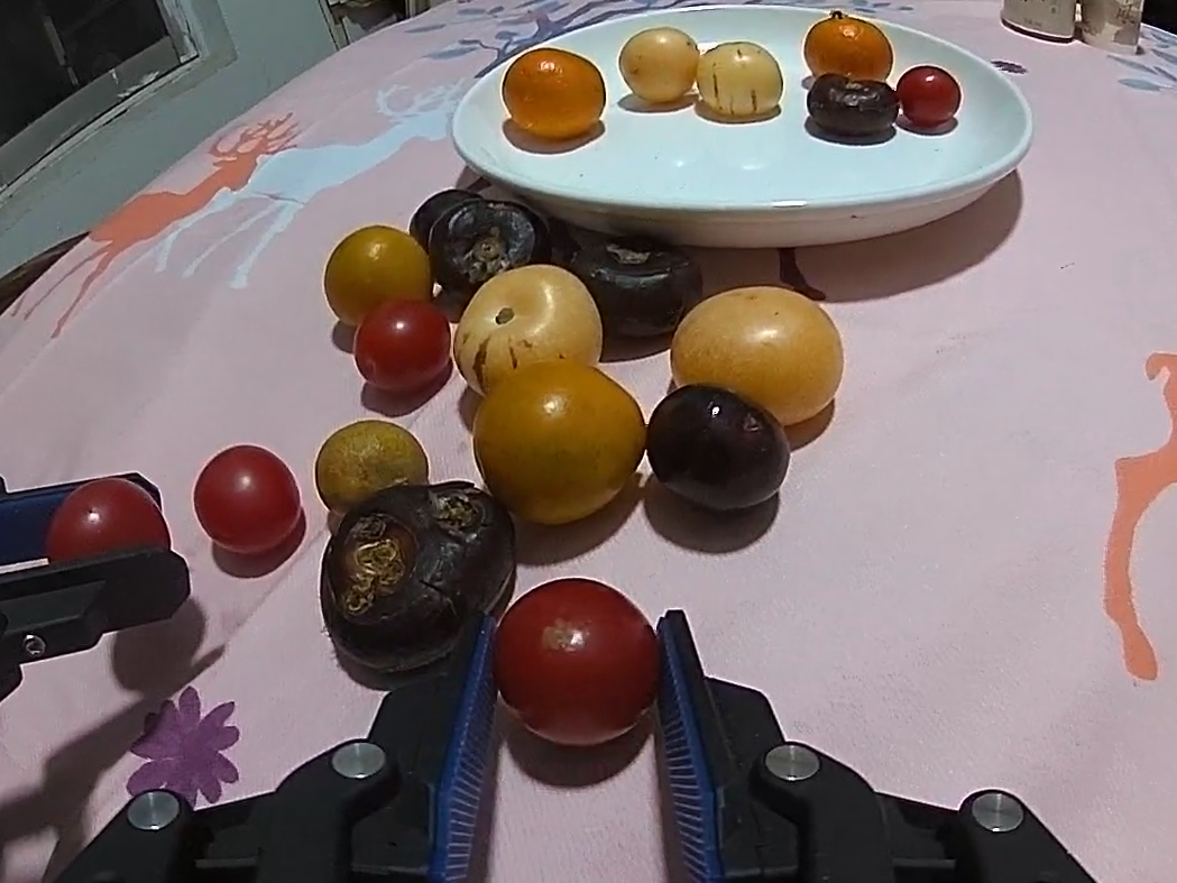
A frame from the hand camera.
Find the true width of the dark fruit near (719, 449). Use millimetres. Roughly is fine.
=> roughly 32mm
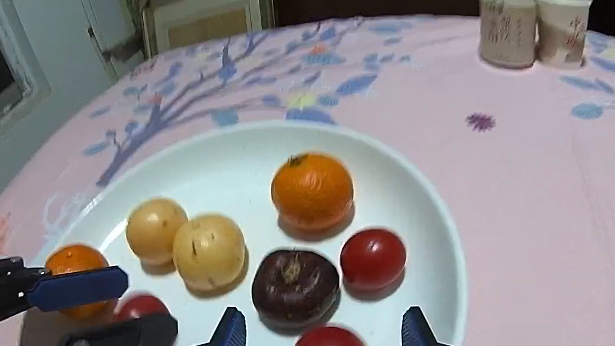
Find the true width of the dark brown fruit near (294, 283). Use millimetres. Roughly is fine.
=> roughly 42mm
